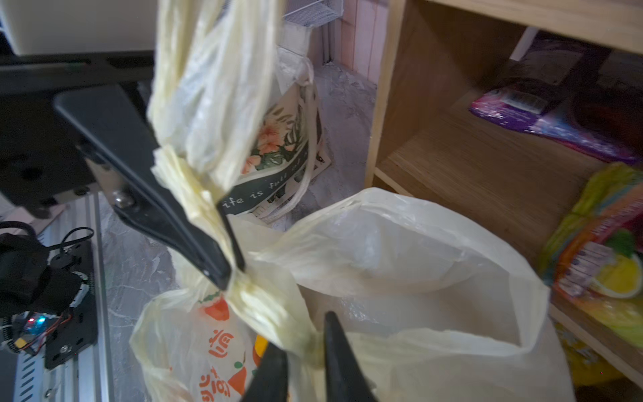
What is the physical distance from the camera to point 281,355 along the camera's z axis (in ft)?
0.234

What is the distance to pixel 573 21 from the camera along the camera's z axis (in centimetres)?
8.5

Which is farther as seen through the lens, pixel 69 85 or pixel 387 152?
pixel 387 152

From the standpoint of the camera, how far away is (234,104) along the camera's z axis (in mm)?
63

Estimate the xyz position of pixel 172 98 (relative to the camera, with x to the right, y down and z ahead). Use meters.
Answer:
(-0.041, -0.028, 0.069)

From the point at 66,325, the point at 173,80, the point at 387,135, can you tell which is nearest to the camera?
the point at 173,80

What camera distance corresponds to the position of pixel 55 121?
0.255ft

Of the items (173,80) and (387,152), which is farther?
(387,152)

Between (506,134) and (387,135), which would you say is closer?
(387,135)

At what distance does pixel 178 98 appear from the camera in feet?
0.223

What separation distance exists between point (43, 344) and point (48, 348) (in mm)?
18

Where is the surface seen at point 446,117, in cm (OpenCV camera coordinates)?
(16.7, -8.9, 26.6)

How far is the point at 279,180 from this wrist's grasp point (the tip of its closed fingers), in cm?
25.9

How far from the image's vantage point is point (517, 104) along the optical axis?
0.777 feet

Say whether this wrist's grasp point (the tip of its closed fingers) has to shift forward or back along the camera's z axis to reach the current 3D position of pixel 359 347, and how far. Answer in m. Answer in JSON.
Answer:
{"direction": "forward", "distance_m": 0.062}

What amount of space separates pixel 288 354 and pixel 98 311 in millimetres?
478

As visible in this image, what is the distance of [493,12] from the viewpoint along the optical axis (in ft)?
0.333

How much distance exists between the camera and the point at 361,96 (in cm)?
58.0

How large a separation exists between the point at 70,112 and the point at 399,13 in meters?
0.163

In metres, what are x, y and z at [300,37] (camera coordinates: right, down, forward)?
(-0.007, -0.182, 0.273)

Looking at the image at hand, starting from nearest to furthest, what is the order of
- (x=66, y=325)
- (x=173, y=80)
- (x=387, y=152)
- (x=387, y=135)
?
(x=173, y=80) < (x=387, y=135) < (x=387, y=152) < (x=66, y=325)

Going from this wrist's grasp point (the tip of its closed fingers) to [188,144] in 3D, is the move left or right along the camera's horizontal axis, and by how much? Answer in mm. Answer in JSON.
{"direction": "left", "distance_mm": 36}

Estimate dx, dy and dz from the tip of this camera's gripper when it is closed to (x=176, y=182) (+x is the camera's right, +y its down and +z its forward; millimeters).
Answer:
(-42, -55, -20)

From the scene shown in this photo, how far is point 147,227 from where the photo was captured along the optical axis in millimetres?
101

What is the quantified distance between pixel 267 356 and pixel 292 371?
1.4 centimetres

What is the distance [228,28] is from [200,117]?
0.076 feet
